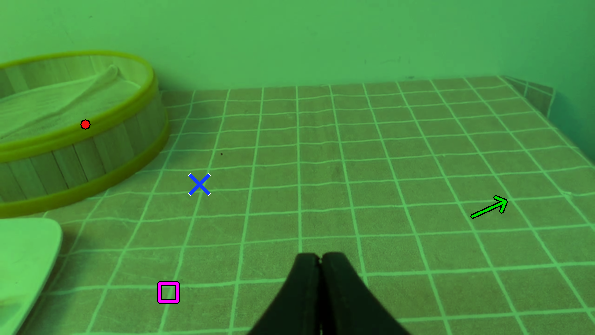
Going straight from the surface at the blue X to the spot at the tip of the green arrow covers 28.7cm.
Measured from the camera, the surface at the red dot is 38.8cm away.
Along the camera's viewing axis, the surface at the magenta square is 31.6cm out.
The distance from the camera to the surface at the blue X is 42.7cm.
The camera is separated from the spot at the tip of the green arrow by 36.8cm.
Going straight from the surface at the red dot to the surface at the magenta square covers 18.2cm.
